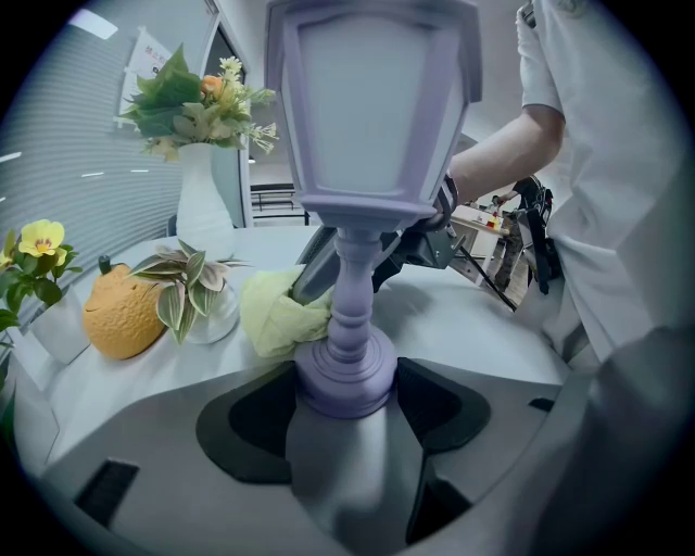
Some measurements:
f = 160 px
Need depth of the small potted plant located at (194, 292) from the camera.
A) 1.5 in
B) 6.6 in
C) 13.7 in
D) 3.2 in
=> D) 3.2 in
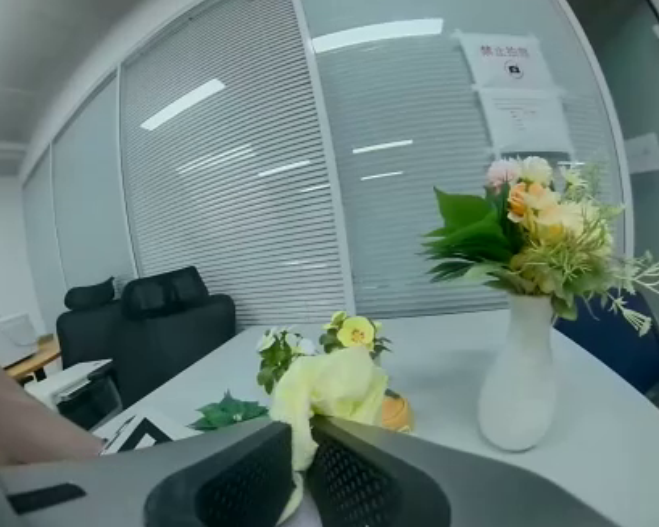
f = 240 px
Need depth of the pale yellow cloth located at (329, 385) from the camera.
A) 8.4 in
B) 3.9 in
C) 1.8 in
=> B) 3.9 in
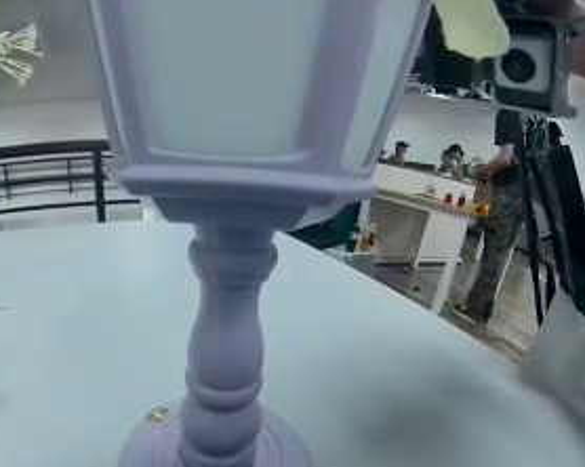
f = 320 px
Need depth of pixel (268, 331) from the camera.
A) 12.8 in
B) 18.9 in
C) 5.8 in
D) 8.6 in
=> D) 8.6 in
